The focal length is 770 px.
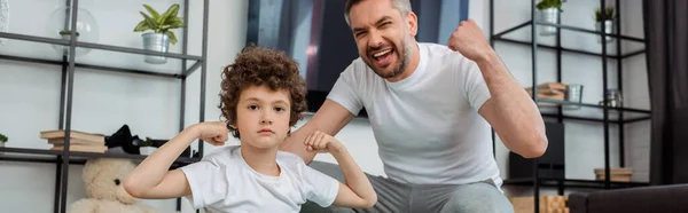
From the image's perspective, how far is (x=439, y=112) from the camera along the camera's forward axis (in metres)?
2.07

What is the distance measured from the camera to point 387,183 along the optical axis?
2.09 metres

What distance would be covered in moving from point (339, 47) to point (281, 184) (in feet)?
6.16

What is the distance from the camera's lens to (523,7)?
418cm

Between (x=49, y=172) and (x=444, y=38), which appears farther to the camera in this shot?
(x=444, y=38)

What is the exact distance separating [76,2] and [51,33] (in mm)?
227

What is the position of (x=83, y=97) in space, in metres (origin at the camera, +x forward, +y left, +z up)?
(3.09, 1.04, 0.03)

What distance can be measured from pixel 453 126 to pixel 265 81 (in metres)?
0.60

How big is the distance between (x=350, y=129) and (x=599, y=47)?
171 cm

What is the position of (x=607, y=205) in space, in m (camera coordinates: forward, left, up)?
(2.67, -0.91, -0.34)

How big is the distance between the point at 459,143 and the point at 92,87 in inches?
66.6

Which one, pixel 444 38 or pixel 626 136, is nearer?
pixel 444 38

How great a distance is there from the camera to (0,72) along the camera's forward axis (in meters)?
2.95

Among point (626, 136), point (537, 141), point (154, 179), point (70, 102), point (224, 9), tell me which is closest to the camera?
point (154, 179)

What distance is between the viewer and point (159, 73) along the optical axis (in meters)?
3.23

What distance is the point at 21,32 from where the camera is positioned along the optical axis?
301 centimetres

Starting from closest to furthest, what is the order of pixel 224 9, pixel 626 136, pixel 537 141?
pixel 537 141 < pixel 224 9 < pixel 626 136

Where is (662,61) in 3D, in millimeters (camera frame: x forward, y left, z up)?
(3926, -1616, 230)

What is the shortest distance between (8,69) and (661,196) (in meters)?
2.39

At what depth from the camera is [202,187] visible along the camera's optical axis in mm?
1608

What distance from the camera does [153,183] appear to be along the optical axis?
1540 millimetres

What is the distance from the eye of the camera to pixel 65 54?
3002 mm
